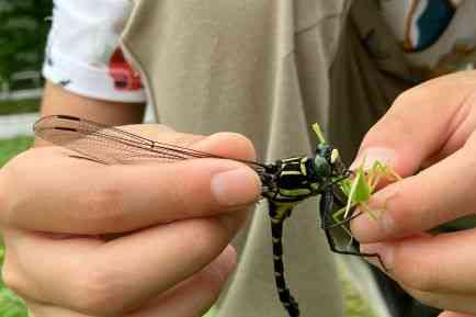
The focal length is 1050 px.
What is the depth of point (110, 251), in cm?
23.2
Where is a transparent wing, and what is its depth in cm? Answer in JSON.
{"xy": [114, 144], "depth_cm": 25.5}
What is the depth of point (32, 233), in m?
0.245
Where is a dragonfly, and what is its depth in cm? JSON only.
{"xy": [273, 181], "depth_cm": 25.5}
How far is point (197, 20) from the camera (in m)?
0.270
